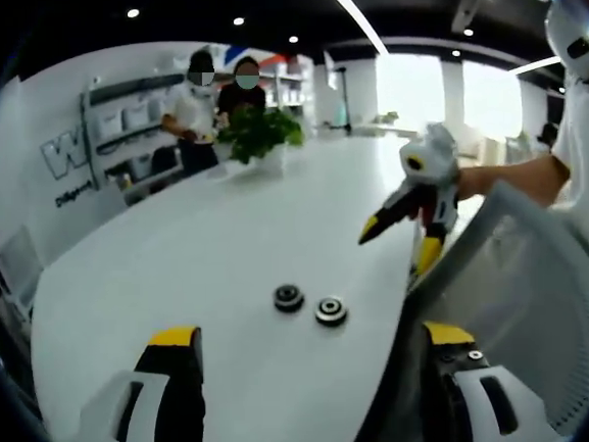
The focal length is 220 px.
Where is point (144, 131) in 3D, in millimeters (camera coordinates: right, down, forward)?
(-1746, -1042, 1909)

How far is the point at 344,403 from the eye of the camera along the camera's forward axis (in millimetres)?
159

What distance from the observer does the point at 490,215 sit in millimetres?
188

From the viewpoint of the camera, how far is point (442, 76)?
3.238m

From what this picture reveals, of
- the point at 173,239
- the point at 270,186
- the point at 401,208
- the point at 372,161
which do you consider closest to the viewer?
the point at 401,208

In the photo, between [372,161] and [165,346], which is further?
[372,161]

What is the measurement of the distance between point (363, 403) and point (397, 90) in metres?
5.548

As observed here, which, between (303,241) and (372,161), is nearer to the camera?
(303,241)

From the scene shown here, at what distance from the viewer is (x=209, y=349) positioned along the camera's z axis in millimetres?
235

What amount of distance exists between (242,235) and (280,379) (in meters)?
0.348

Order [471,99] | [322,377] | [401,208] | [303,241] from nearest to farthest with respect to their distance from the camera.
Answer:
[322,377], [401,208], [303,241], [471,99]

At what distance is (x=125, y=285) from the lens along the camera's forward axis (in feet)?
1.181

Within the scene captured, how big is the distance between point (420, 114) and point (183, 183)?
5.063 meters

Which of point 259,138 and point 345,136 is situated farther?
point 345,136

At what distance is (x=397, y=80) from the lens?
387.8 centimetres

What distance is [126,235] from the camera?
0.593 metres

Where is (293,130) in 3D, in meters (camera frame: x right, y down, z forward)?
(-0.007, -0.383, 0.858)

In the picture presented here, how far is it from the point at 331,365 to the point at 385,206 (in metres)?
0.226

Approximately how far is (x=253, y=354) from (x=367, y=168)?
32.41 inches

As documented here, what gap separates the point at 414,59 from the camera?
3.400 meters

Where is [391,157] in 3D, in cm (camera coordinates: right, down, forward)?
(50.5, -33.6, 102.4)

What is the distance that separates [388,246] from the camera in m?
0.388

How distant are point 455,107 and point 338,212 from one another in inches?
206.35
